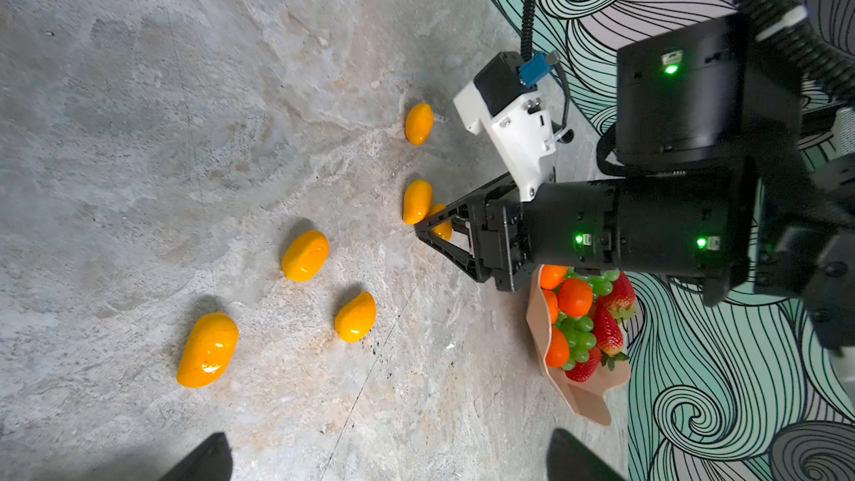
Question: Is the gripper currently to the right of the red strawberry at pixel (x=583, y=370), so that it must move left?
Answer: Nope

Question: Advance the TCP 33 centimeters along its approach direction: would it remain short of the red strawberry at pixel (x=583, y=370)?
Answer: Nope

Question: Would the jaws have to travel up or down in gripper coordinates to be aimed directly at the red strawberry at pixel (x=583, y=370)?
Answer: Down

